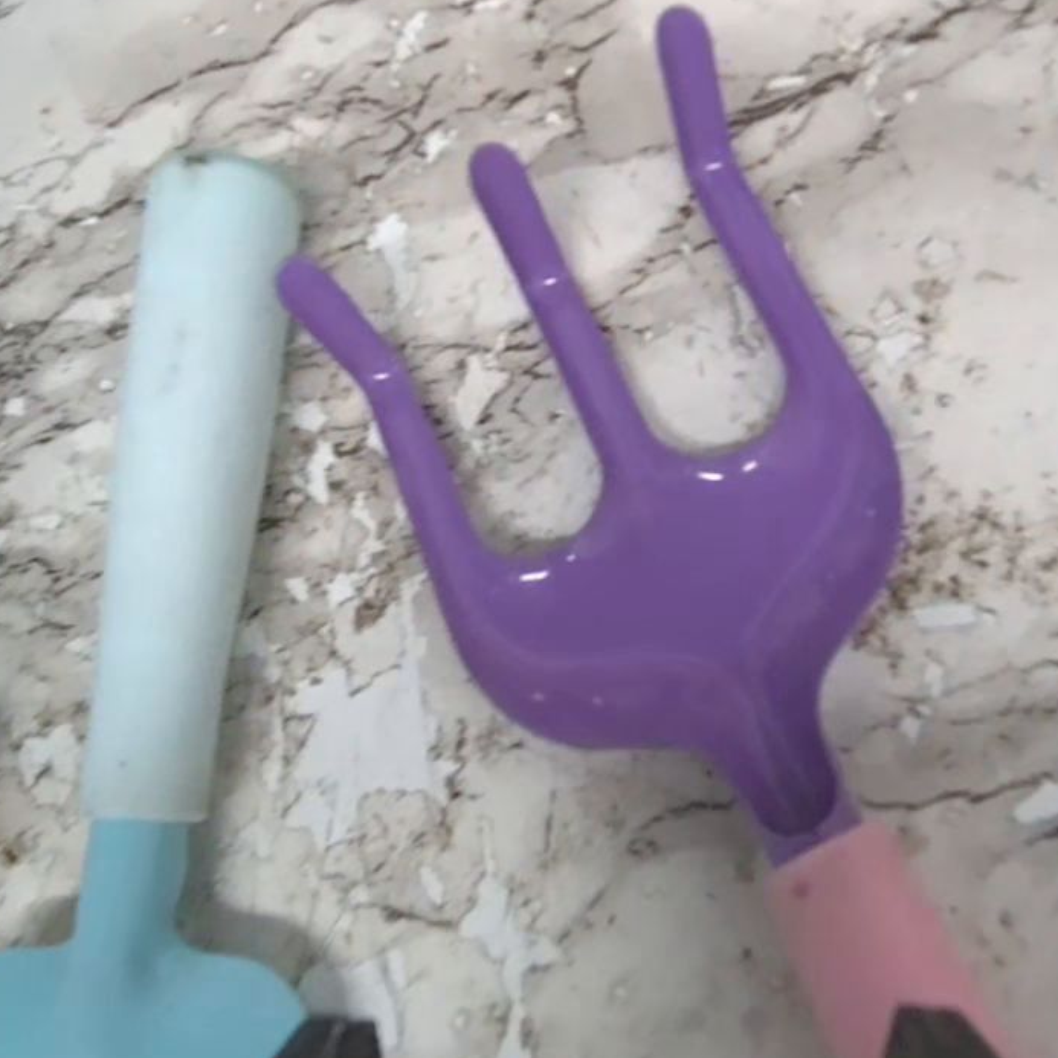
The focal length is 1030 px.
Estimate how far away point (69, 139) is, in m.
0.212
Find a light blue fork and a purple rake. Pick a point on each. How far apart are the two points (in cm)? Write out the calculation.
Light blue fork: pixel (174, 544), depth ≈ 15.8 cm
Purple rake: pixel (674, 527), depth ≈ 15.3 cm
Gap across the image ≈ 7.7 cm
Depth gap = 15.8 − 15.3 = 0.5 cm
Straight-line distance = √(gap across the image² + depth gap²) = √(7.7² + 0.5²) = 7.7 cm
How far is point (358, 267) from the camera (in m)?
0.187
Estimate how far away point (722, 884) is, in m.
0.142
